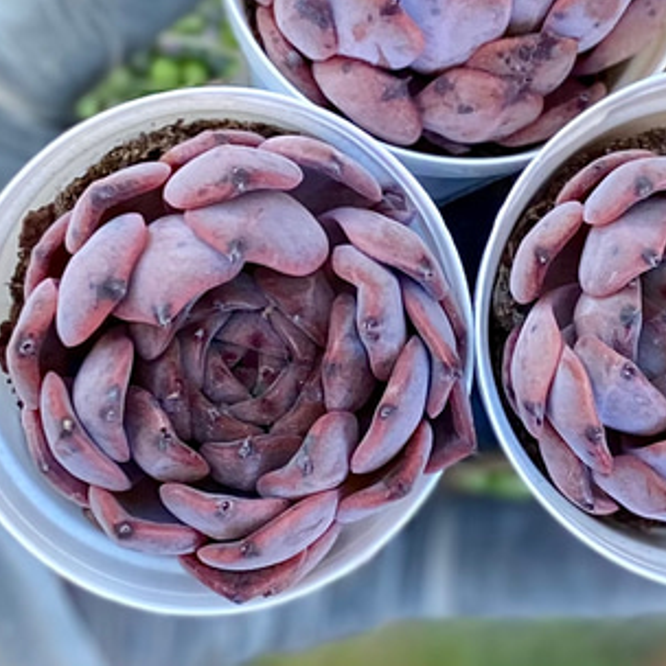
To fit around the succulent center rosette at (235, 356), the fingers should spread six centimetres.
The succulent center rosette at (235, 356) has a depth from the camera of twenty-four centimetres.
